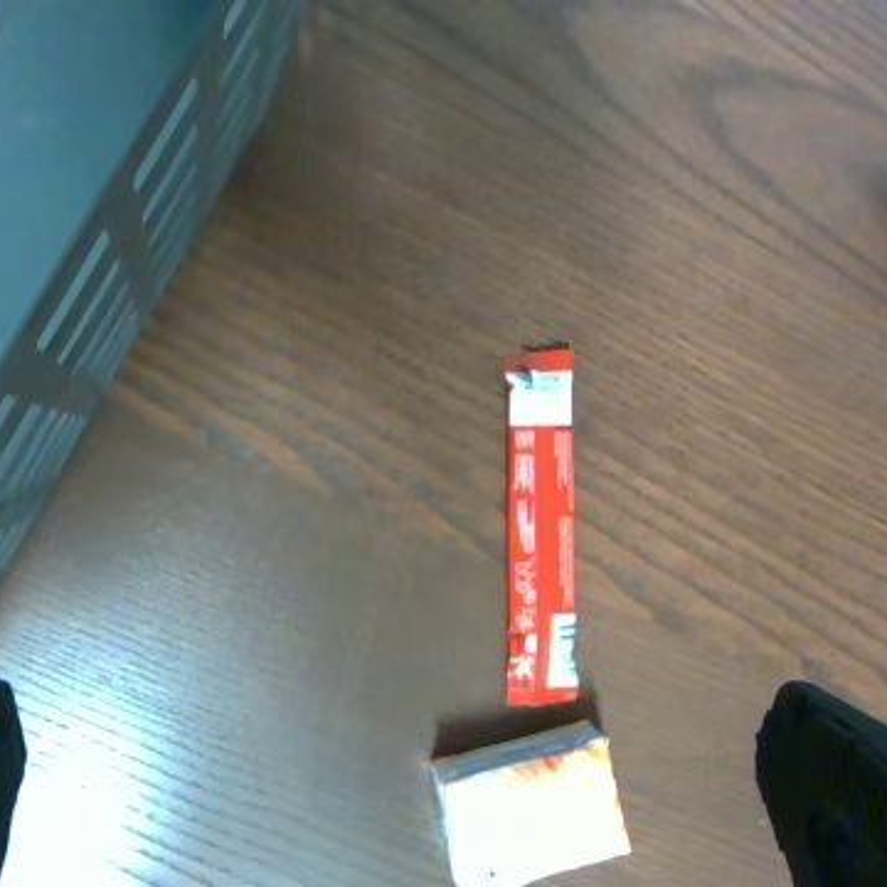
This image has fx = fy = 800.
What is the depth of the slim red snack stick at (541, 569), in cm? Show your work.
Physical size ≈ 15.7 cm
Edges: (539, 351), (543, 703)
Apparent size = √((543 - 539)² + (703 - 351)²) = 352 px
Depth = focal length · physical size / apparent size = 800 · 15.7 / 352 = 35.7 cm
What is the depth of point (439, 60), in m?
0.367
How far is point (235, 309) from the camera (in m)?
0.345
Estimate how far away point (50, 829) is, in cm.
32.1
